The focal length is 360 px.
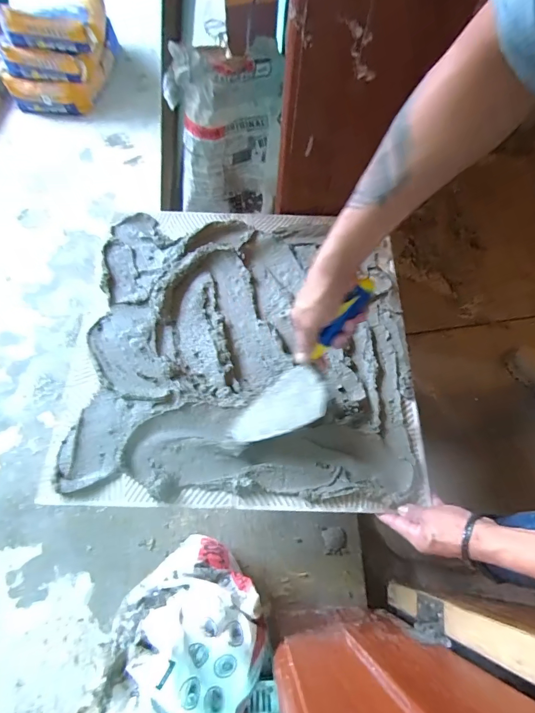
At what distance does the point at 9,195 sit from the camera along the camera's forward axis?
3.587ft

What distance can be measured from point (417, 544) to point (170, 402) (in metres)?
0.415

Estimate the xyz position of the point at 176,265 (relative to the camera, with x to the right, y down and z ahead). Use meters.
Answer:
(-0.174, -0.173, 0.687)

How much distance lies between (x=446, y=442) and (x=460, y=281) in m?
0.530

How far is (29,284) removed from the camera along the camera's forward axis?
102.7cm

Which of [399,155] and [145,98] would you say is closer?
[399,155]

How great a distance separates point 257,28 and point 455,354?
132.2 cm

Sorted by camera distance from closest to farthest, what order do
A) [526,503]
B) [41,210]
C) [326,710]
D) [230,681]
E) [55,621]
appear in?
[326,710]
[230,681]
[55,621]
[526,503]
[41,210]

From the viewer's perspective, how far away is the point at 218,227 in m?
0.734

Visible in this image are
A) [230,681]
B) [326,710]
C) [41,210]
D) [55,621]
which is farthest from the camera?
[41,210]

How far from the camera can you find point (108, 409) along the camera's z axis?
1.892ft

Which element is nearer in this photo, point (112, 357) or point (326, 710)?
point (326, 710)

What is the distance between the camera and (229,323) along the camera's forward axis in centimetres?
65.8

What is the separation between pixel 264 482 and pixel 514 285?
3.874ft

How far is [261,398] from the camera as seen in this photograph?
57.0 centimetres

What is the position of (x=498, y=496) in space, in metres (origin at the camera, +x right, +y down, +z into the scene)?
(0.637, 0.390, 0.989)

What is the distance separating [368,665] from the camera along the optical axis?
0.441 meters

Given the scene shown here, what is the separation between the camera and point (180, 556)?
0.674 metres

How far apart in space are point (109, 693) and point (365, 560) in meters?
0.601

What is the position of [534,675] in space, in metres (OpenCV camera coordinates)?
(0.287, 0.343, 0.378)

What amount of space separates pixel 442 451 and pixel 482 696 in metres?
0.790

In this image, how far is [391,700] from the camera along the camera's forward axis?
1.170 ft

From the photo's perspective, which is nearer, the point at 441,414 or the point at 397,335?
the point at 397,335
